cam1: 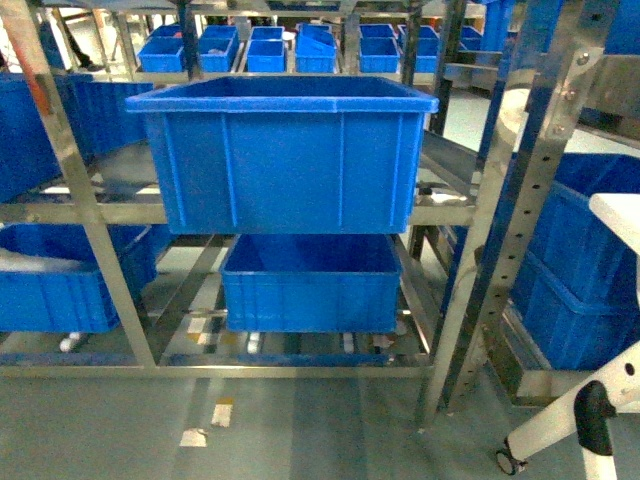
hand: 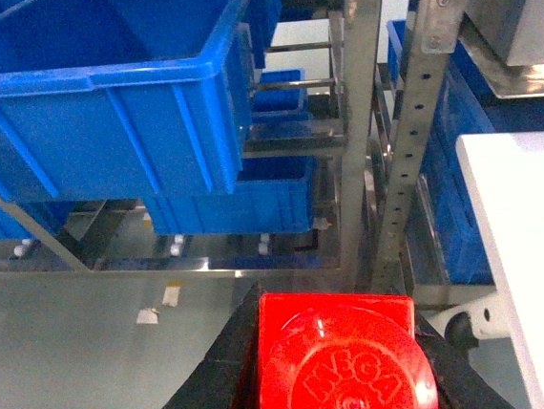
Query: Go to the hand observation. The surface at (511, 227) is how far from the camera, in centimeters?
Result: 35.5 cm.
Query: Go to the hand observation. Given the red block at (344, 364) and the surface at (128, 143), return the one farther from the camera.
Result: The surface at (128, 143).
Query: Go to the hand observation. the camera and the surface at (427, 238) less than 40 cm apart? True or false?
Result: False.
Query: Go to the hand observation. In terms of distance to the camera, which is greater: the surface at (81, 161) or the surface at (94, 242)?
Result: The surface at (94, 242).
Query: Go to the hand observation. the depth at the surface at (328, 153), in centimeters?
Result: 58.9 cm.
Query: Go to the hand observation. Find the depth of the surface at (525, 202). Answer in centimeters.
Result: 37.0 cm.
